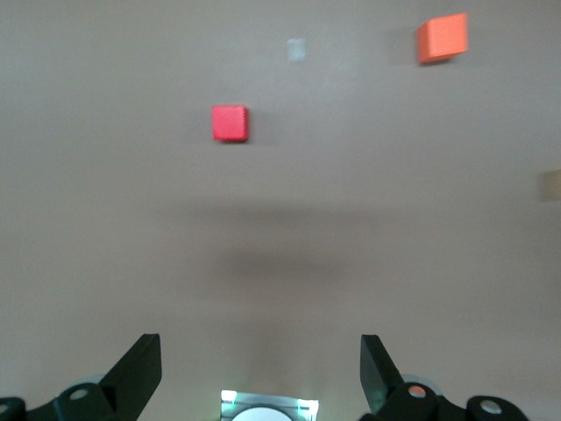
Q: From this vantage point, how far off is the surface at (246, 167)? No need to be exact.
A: 57 cm.
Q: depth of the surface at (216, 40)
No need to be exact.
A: 52 cm.
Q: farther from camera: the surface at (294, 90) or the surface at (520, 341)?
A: The surface at (520, 341).
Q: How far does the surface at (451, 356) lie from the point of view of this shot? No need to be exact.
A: 64 cm.
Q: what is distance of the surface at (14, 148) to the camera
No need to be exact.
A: 57 cm.
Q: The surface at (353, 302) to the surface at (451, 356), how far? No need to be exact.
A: 22 cm.
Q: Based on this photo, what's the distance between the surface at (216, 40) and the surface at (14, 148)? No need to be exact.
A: 39 cm.
